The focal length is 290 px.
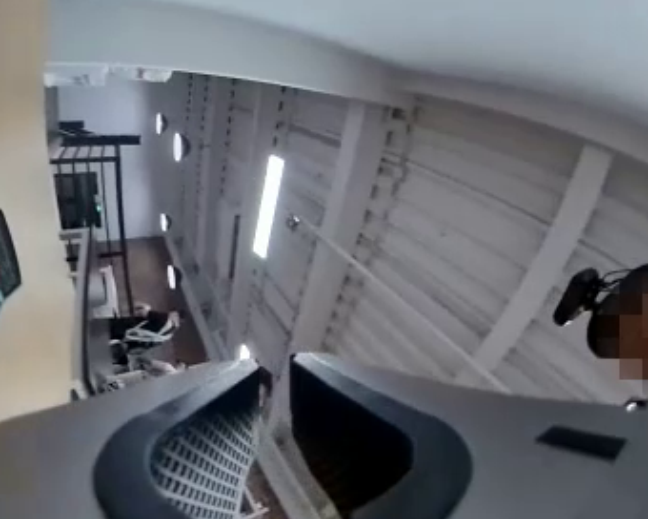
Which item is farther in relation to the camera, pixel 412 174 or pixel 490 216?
pixel 412 174

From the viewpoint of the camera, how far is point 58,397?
0.460 m

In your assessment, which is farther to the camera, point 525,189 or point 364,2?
point 525,189

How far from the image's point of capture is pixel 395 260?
100.55 inches

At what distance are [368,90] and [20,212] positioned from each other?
6.163 ft

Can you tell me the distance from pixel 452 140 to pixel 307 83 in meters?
1.148

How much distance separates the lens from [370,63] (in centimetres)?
154.3

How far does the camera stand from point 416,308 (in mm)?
2474

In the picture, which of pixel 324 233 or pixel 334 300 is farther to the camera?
pixel 334 300

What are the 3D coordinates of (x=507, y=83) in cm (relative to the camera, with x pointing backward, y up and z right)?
(-116.5, 81.9, 94.5)

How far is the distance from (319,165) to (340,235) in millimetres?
961

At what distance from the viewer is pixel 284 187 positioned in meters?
3.704

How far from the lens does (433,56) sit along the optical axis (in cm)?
111.2

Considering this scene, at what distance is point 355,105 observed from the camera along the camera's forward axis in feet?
6.838

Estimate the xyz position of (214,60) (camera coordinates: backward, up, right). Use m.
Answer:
(-1.041, 0.904, -0.475)

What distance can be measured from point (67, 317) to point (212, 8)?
1257 mm

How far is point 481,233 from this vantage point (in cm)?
192.5

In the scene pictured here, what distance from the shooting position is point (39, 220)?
18.25 inches

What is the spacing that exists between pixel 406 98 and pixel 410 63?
1.708ft

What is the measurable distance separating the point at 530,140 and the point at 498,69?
0.737 meters

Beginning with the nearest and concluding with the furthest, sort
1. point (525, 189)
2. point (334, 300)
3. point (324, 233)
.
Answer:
point (525, 189) < point (324, 233) < point (334, 300)

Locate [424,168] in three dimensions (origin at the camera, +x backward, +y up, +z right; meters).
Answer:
(-2.152, 0.683, 0.794)

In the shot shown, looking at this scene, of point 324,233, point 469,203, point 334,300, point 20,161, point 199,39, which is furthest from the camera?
point 334,300
